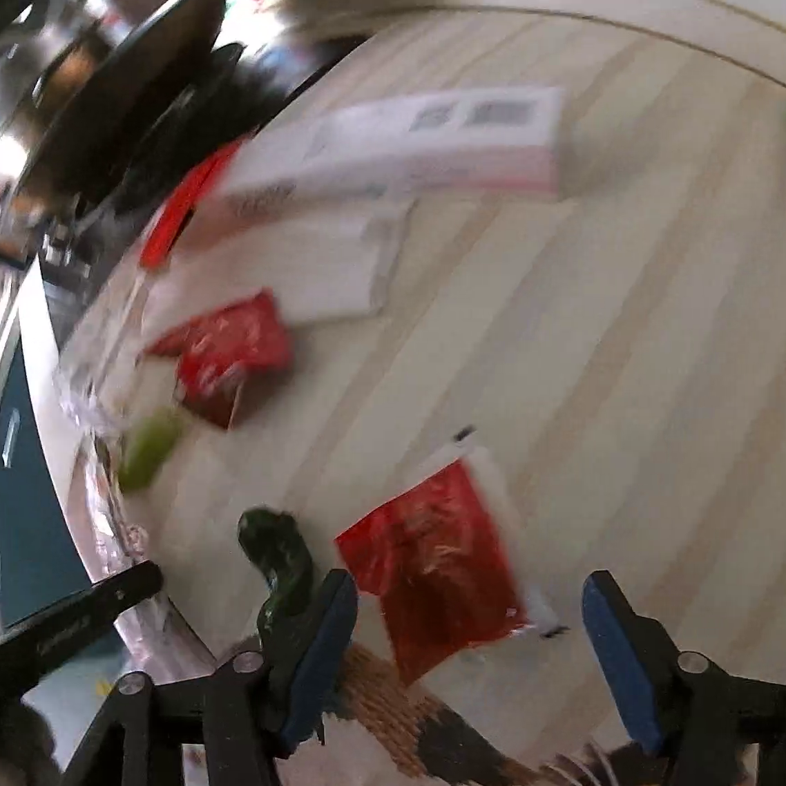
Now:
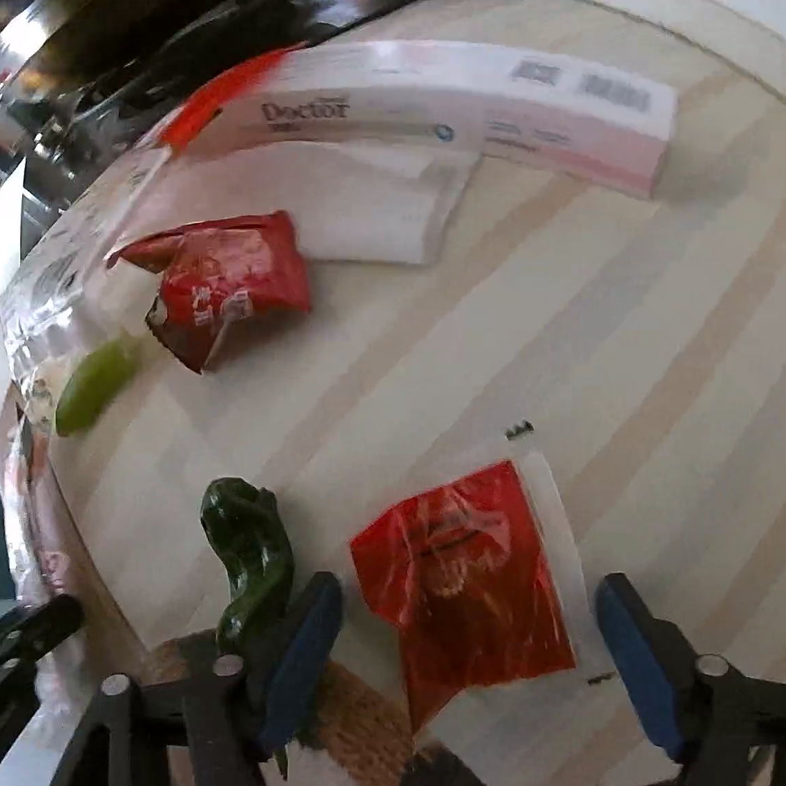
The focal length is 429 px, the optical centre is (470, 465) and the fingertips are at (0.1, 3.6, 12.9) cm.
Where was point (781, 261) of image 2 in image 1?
[703, 222]
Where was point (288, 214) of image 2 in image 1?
[268, 292]
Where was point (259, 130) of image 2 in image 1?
[231, 221]
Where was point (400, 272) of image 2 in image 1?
[362, 319]
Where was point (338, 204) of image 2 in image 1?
[304, 273]
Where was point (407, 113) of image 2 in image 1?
[341, 183]
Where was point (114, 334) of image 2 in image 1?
[154, 410]
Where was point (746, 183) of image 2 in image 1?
[660, 151]
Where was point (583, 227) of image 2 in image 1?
[501, 246]
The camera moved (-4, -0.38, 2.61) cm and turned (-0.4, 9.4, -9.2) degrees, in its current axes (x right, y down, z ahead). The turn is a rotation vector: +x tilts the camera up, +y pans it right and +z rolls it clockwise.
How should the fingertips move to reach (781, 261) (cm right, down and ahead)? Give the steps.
In image 1: (703, 222)
Lens distortion: too large to triangulate
Estimated depth: about 13.5 cm
Right of the camera: about 13.6 cm
Down from the camera: about -9.0 cm
Offset = (right, down, depth) - fingertips = (13.6, -9.0, 13.5) - (0.1, 3.6, 12.9) = (13.5, -12.6, 0.6) cm
If I closed now, would that point be between the fingertips? no
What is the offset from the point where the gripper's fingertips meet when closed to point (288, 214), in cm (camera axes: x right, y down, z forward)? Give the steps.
In image 1: (268, 292)
Lens distortion: large, but it has little effect on this depth
With the camera's turn undone = (268, 292) rotated by (0.4, -9.4, 9.2) degrees = (208, 233)
Disparity in x = 208 - 288 = -80 px
Pixels from centre = 208 - 470 = -262 px
Depth = (focal length * move right - pixels from centre * move ahead) / disparity = (429 * (-4) - (-262) * 2.61) / (-80) = (-1716 - (-683.82)) / (-80) = -1032.18 / (-80) = 12.9 cm
Right of the camera: about -6.8 cm
Down from the camera: about -9.3 cm
Offset = (right, down, depth) - fingertips = (-6.8, -9.3, 12.9) - (0.1, 3.6, 12.9) = (-6.9, -12.9, 0.0) cm
If I closed now, would that point be between the fingertips? no
